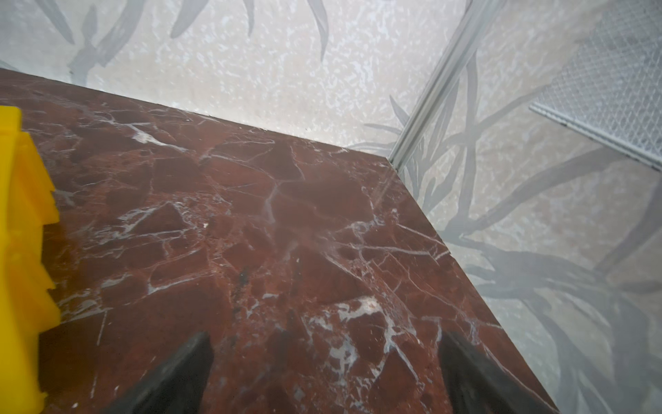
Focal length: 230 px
How far into the scene is the surface at x=108, y=259, counting from the camera?
Answer:
19.0 cm
Camera-to-surface at x=256, y=319 range?
Answer:
19.4 cm
what is distance of the surface at x=463, y=97 to the camera
Answer:
45.7 cm
Can you tell if the surface at x=371, y=72 is closer to the camera than the surface at x=379, y=207? Yes or no?
Answer:
no
Give me the range from the camera to the surface at x=274, y=177.
Answer:
34.5 cm
If I'm looking through this camera, how far away is the surface at x=413, y=378?
Answer:
20.3 cm
